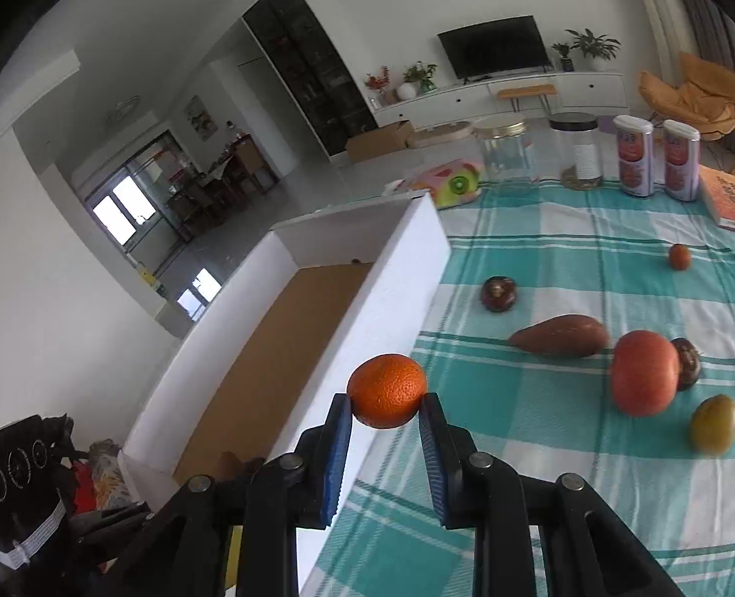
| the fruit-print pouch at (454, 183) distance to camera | 480 millimeters |
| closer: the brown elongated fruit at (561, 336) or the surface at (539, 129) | the brown elongated fruit at (561, 336) |
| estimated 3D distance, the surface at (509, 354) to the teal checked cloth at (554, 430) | 89 millimeters |
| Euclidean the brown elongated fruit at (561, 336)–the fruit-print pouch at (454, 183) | 344 millimeters |
